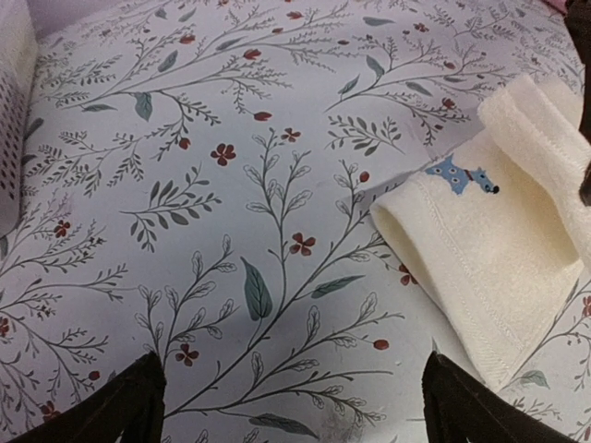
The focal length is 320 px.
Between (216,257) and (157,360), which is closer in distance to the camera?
(157,360)

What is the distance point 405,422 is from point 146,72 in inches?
12.54

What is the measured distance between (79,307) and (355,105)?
22.9 cm

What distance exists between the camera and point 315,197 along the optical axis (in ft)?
0.605

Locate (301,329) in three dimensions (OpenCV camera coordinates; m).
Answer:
(0.004, 0.058, 0.154)

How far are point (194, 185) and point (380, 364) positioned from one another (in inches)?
5.90

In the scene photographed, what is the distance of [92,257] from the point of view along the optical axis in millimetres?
172

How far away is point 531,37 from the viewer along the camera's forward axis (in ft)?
0.884

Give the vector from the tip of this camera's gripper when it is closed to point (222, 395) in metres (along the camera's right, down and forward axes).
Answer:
(-0.036, 0.039, 0.047)

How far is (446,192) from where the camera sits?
0.541 ft

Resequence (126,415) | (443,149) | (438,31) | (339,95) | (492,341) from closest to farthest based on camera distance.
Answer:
(126,415)
(492,341)
(443,149)
(339,95)
(438,31)

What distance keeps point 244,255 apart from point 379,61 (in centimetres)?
19.1

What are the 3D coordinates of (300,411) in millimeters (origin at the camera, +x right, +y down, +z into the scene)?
(4, 97, 137)

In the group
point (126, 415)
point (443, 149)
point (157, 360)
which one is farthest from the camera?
point (443, 149)

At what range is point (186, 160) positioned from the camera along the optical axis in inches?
7.77

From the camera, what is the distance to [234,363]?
0.148 metres

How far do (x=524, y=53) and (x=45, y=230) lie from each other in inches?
18.90

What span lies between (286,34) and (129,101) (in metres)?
0.148

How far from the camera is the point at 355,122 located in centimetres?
20.6

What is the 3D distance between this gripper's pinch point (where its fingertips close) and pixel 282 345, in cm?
5.9

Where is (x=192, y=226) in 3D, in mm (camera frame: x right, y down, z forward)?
(-59, 6, 178)

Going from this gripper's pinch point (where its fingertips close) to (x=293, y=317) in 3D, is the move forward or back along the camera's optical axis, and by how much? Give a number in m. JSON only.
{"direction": "forward", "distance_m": 0.063}

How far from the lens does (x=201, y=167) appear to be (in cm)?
19.5

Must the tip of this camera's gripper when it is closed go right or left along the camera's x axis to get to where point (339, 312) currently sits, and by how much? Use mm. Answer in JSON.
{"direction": "right", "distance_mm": 24}

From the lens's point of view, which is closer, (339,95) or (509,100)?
(509,100)

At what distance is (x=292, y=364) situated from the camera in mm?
147

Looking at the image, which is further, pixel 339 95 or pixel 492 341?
pixel 339 95
